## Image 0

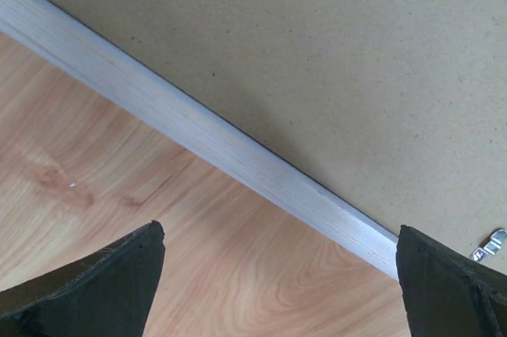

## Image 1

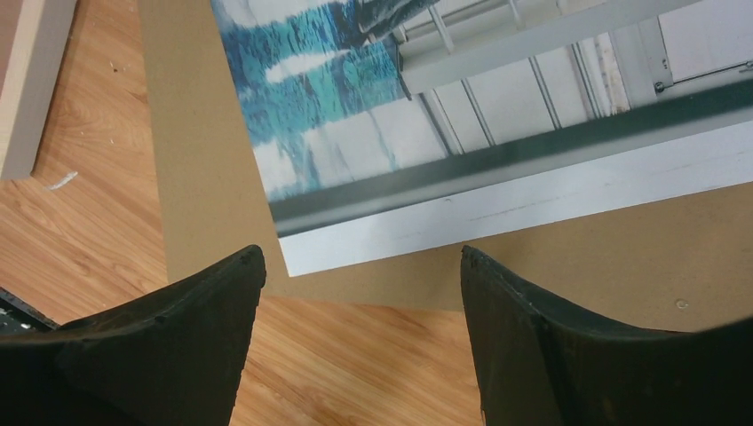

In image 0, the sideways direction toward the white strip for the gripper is left.
